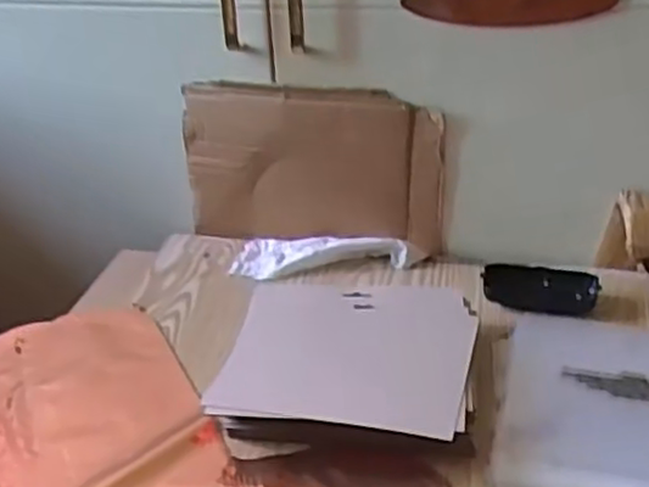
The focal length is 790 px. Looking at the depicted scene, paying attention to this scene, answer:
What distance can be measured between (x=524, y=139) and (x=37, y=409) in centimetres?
52.5

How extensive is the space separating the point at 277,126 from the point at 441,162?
177 mm

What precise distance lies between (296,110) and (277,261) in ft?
0.538

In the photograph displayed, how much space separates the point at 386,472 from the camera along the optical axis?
583 millimetres

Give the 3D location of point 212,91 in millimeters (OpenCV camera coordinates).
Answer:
(-119, -161, 844)

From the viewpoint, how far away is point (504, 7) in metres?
0.747

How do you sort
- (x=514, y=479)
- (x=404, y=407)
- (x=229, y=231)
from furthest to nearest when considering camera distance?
(x=229, y=231) > (x=404, y=407) > (x=514, y=479)

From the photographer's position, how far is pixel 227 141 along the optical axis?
0.864 metres

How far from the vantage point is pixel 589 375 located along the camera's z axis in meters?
0.660

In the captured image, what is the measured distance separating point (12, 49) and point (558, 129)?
28.64 inches

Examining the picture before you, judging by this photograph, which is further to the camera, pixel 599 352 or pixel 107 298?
pixel 107 298

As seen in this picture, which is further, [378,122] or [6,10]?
[6,10]

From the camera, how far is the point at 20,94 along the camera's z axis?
3.618ft

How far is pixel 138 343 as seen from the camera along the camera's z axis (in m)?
0.753

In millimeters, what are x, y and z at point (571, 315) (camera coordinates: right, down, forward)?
(237, 70, 749)

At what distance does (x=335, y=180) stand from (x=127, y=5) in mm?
444

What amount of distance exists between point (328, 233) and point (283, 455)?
332 mm

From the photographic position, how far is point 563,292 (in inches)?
30.16

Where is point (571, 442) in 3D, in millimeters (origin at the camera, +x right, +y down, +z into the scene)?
(190, 153, 599)

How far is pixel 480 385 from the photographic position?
0.667 metres

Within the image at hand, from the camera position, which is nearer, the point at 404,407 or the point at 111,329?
the point at 404,407

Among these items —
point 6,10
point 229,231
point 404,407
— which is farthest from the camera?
point 6,10

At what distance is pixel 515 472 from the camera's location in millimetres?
575
